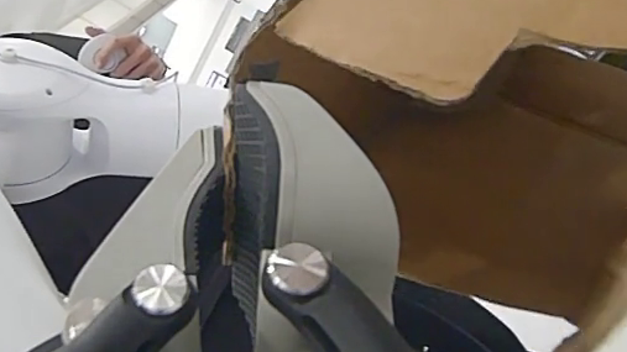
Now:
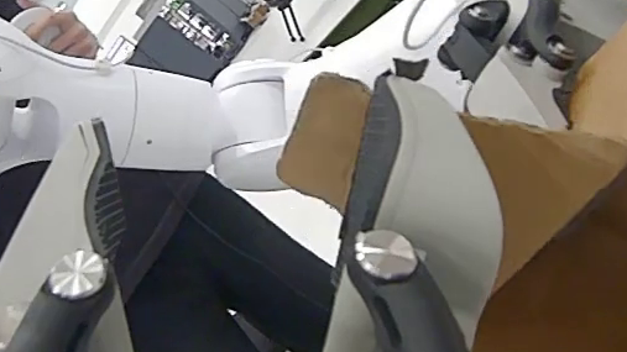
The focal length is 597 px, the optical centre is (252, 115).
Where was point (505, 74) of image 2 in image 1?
out of view
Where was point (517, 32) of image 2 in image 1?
out of view
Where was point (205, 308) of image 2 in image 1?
hidden
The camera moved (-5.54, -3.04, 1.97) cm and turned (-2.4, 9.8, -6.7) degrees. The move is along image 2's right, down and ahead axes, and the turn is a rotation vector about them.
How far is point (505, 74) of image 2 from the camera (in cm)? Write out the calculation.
In image 1: out of view, so can't triangulate
Depth ~ 18.2 cm
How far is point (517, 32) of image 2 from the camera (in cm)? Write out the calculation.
In image 1: out of view, so can't triangulate
Depth ~ 19.6 cm
